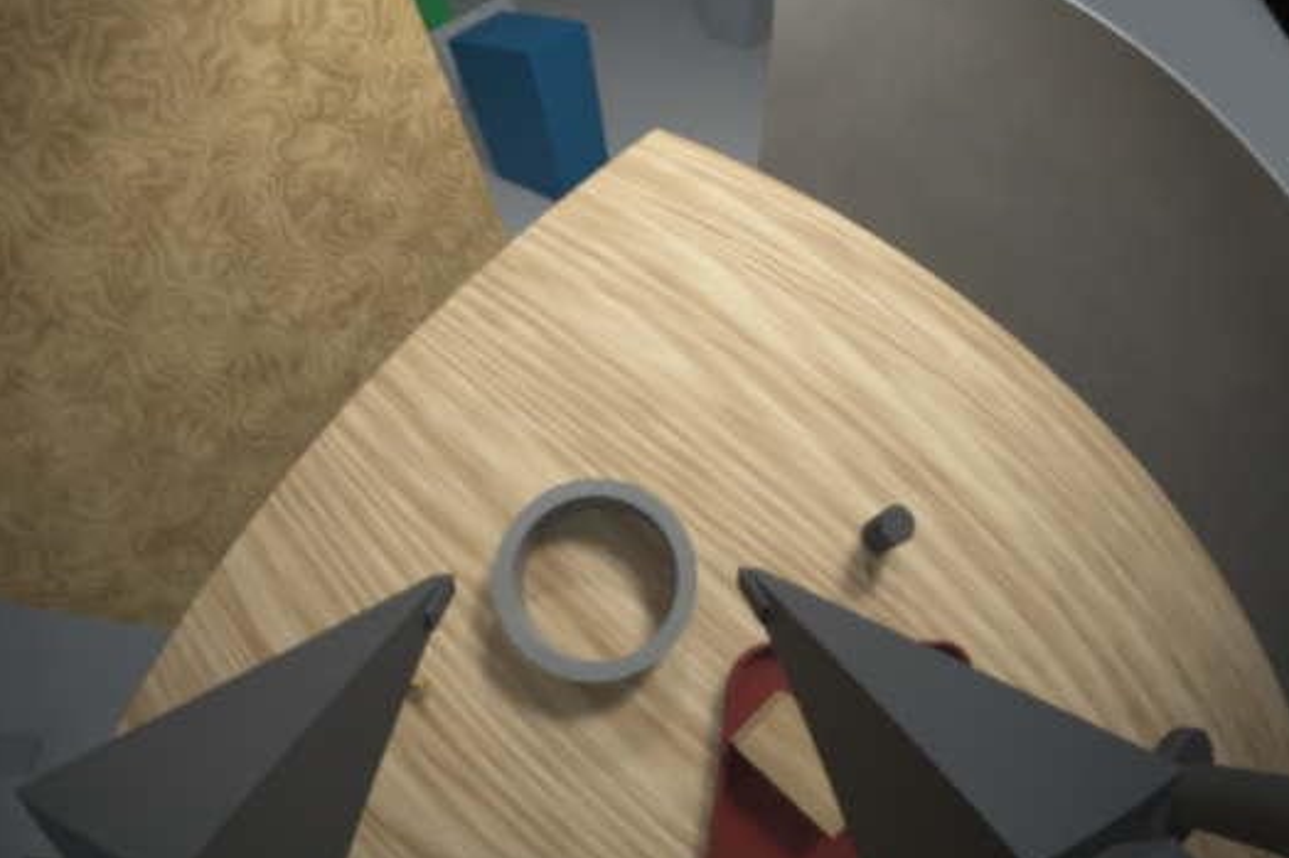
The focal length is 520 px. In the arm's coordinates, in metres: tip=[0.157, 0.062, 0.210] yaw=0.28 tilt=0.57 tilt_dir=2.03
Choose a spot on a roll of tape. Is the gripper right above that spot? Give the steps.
Roll of tape: pixel (552, 515)
Where the gripper would land: (628, 612)
Error right in the picture ≈ -0.033 m
Error up in the picture ≈ 0.047 m
Picture right, in the arm's axes = (cos(yaw), sin(yaw)) = (cos(0.28), sin(0.28)) = (0.961, 0.276)
Picture up, in the arm's axes = (-sin(yaw), cos(yaw)) = (-0.276, 0.961)
Move = error right × picture right + error up × picture up = -0.033 × (0.961, 0.276) + 0.047 × (-0.276, 0.961) = (-0.045, 0.036) m
New position = tip + move = (0.157, 0.062) + (-0.045, 0.036) = (0.112, 0.098) m
Distance to move = √((-0.045)² + 0.036²) = 0.058 m
Lined up (within 0.02 m)? 0.058 ≥ 0.02, so no
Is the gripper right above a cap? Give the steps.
Cap: pixel (889, 529)
Where the gripper would land: (628, 612)
Error right in the picture ≈ 0.125 m
Error up in the picture ≈ 0.026 m
Picture right, in the arm's axes = (cos(yaw), sin(yaw)) = (cos(0.28), sin(0.28)) = (0.961, 0.276)
Picture up, in the arm's axes = (-sin(yaw), cos(yaw)) = (-0.276, 0.961)
Move = error right × picture right + error up × picture up = 0.125 × (0.961, 0.276) + 0.026 × (-0.276, 0.961) = (0.113, 0.059) m
New position = tip + move = (0.157, 0.062) + (0.113, 0.059) = (0.270, 0.121) m
Distance to move = √(0.113² + 0.059²) = 0.127 m
Lined up (within 0.02 m)? 0.127 ≥ 0.02, so no
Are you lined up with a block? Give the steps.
Block: pixel (790, 758)
Where the gripper would land: (628, 612)
Error right in the picture ≈ 0.072 m
Error up in the picture ≈ -0.072 m
Picture right, in the arm's axes = (cos(yaw), sin(yaw)) = (cos(0.28), sin(0.28)) = (0.961, 0.276)
Picture up, in the arm's axes = (-sin(yaw), cos(yaw)) = (-0.276, 0.961)
Move = error right × picture right + error up × picture up = 0.072 × (0.961, 0.276) + (-0.072) × (-0.276, 0.961) = (0.089, -0.049) m
New position = tip + move = (0.157, 0.062) + (0.089, -0.049) = (0.246, 0.013) m
Distance to move = √(0.089² + (-0.049)²) = 0.102 m
Lined up (within 0.02 m)? 0.102 ≥ 0.02, so no
